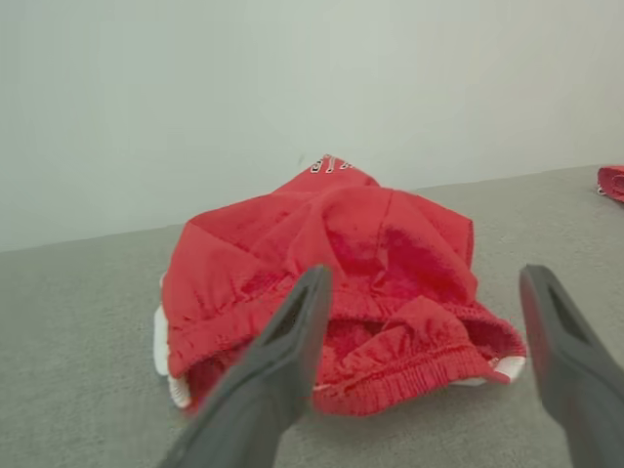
From the camera, how far is the point at (x=539, y=190)? Report lengths in centimeters. Tell me briefly.
Looks like 48.0 cm.
Which is nearer in depth, the point at (x=586, y=37) or the point at (x=179, y=0)? Answer in a sentence.
That's the point at (x=179, y=0).
How far do you reckon the point at (x=586, y=37) is from the point at (x=179, y=0)? Report lengths in centimeters. Tell me briefly.
54.8 cm or so.
which is deeper the point at (x=192, y=328) or the point at (x=99, y=95)
Answer in a sentence.
The point at (x=99, y=95) sits farther back.
